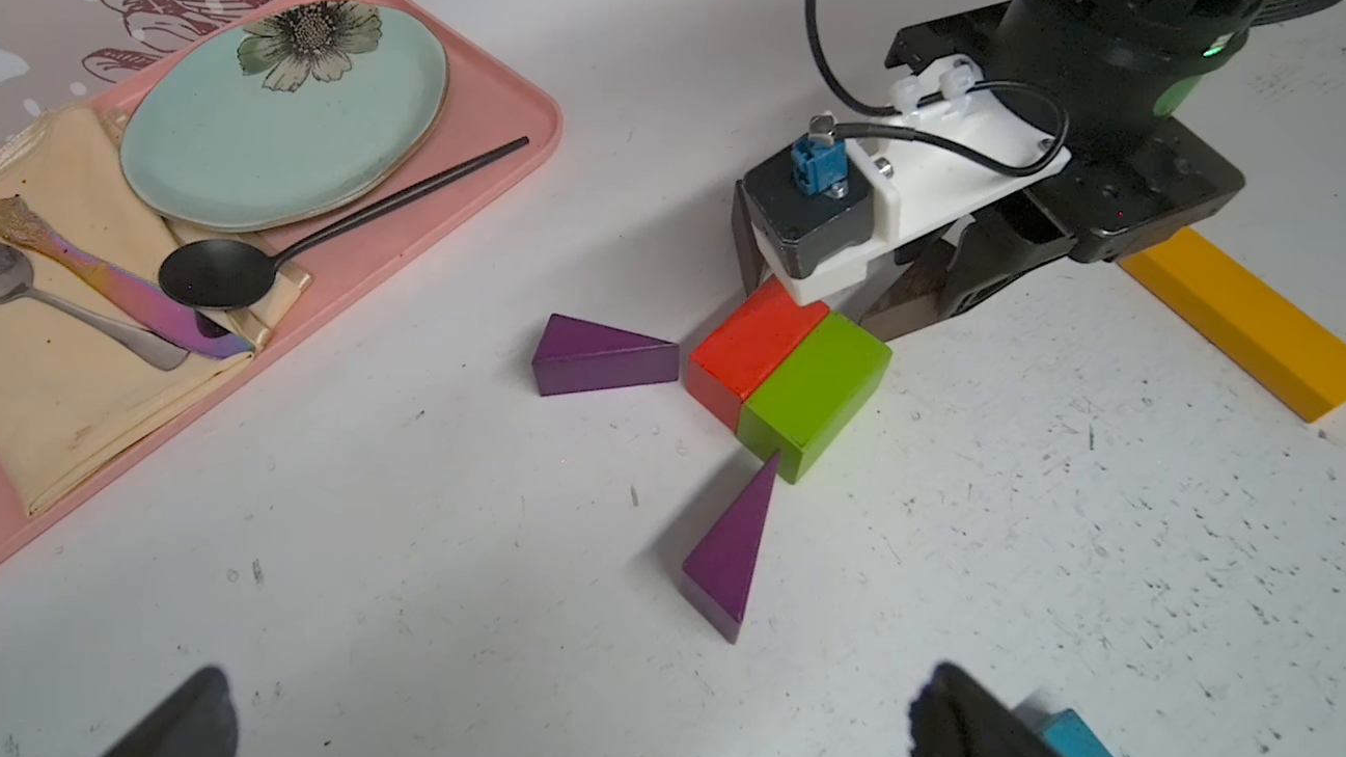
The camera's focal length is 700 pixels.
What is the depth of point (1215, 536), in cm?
26.1
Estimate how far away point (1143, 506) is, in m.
0.270
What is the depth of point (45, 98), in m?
0.486
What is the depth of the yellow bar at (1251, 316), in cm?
29.1
